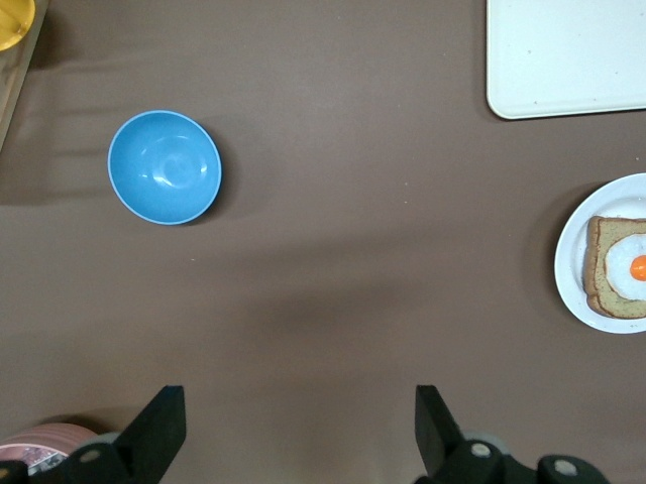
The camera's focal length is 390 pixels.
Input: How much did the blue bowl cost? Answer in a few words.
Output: Can't tell from the photo
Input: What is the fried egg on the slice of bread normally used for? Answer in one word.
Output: Eating
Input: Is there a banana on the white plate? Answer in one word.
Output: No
Input: What distance separates the round blue bowl at (165, 166) from the camera? Measure in centimeters. A rough figure will do. Leave out the unit.
Output: 51
